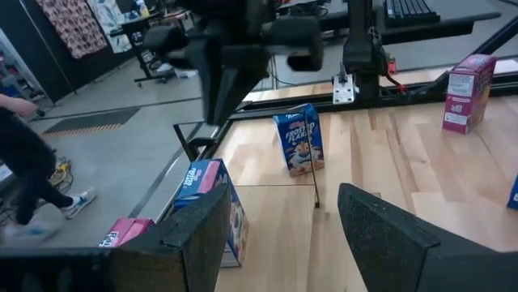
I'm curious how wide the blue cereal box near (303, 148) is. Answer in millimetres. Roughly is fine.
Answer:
Approx. 72 millimeters
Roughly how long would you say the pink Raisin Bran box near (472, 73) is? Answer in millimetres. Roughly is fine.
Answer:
Approx. 140 millimeters
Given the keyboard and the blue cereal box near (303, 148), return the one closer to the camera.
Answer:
The blue cereal box
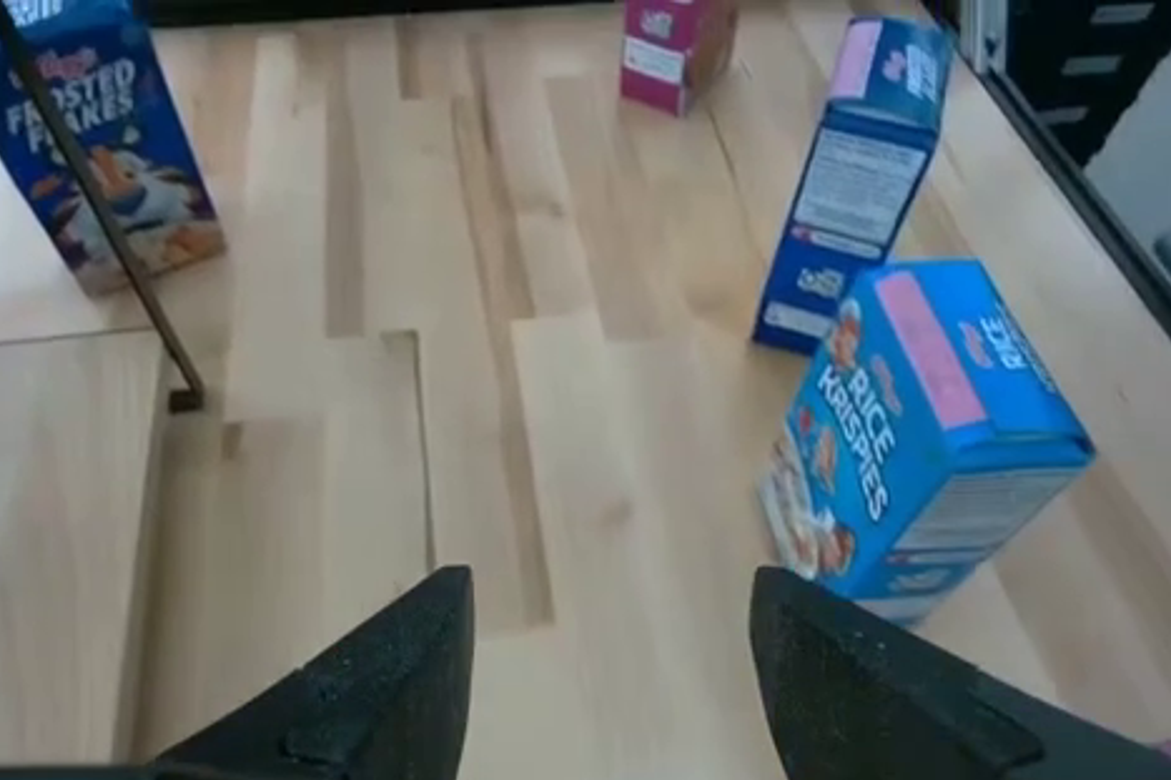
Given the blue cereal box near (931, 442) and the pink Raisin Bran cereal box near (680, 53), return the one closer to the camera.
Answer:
The blue cereal box
